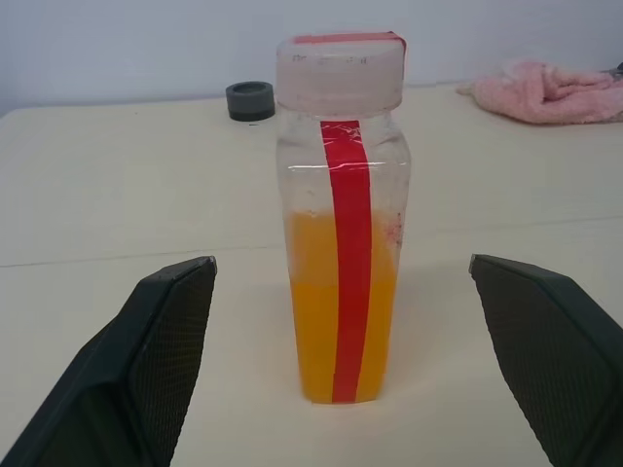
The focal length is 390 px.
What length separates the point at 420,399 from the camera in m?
0.19

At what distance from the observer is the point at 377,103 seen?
0.11 meters

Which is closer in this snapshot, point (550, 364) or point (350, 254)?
point (550, 364)

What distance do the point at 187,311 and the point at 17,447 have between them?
0.03 meters

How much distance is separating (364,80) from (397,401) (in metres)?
0.15

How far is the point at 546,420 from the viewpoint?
7.2 cm

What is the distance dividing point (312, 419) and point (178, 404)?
0.13 m

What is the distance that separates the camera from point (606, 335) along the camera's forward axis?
0.06 metres

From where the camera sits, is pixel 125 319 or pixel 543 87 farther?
pixel 543 87

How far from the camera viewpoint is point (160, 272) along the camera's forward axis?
0.274 ft

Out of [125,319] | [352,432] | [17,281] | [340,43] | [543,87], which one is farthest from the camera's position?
[543,87]

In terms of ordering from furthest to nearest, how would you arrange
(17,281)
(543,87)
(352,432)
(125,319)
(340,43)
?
(543,87)
(17,281)
(352,432)
(340,43)
(125,319)

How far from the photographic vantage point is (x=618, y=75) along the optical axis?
55.7 centimetres

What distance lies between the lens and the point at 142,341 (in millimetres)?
63

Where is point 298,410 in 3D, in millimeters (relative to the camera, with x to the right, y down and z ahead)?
(-6, 86, 189)

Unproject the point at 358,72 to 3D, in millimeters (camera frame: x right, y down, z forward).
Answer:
(13, -46, 106)

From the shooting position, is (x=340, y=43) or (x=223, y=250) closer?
(x=340, y=43)

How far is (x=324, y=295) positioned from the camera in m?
0.14

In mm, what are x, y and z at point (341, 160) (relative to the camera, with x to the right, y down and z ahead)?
(9, -23, 116)

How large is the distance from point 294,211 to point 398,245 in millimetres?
39

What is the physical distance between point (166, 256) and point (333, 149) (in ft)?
0.67

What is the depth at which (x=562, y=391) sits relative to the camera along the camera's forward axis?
67 millimetres

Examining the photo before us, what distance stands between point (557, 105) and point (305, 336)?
0.44 m
